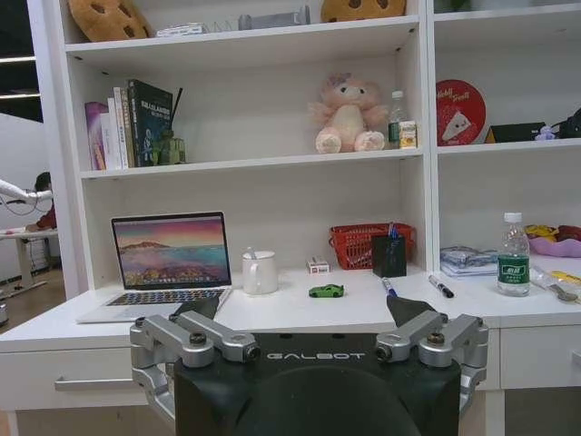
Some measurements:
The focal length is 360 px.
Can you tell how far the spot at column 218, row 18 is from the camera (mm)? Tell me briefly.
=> Approximately 1181 millimeters.
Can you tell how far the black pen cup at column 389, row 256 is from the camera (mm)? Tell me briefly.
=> Approximately 955 millimeters.
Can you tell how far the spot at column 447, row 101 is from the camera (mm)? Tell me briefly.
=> Approximately 1102 millimeters.
